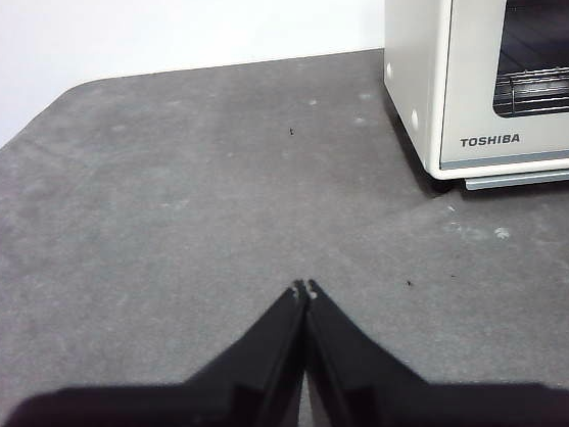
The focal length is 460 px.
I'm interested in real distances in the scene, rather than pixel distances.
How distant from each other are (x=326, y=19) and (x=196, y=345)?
592 millimetres

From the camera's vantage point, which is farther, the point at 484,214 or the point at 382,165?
the point at 382,165

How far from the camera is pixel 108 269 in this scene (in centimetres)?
34.6

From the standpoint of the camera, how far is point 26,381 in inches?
10.77

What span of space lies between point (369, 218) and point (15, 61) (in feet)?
2.125

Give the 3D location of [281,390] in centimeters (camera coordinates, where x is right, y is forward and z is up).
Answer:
(-0.1, 8.8, -3.3)

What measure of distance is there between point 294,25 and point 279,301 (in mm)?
681

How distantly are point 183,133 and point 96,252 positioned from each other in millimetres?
215

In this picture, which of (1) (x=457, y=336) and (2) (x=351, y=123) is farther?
(2) (x=351, y=123)

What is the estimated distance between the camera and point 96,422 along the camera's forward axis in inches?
2.11

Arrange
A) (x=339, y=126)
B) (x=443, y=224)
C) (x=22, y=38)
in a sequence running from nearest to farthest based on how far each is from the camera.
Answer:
(x=443, y=224) < (x=339, y=126) < (x=22, y=38)

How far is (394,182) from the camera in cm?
39.6

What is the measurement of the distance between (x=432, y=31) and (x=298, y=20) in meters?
0.462

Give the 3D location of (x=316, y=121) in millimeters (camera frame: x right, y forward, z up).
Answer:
(36, 525, 106)

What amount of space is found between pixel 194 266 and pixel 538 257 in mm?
234

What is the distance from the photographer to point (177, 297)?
12.26 inches

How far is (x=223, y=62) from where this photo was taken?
74.2cm

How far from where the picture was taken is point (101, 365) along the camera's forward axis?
0.902ft

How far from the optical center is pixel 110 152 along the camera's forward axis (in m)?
0.518

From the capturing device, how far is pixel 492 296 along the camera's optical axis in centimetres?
27.6

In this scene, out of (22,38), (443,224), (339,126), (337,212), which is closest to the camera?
(443,224)

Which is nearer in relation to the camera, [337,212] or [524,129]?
[524,129]

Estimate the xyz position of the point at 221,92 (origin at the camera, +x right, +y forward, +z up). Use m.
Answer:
(-0.087, 0.640, 0.167)
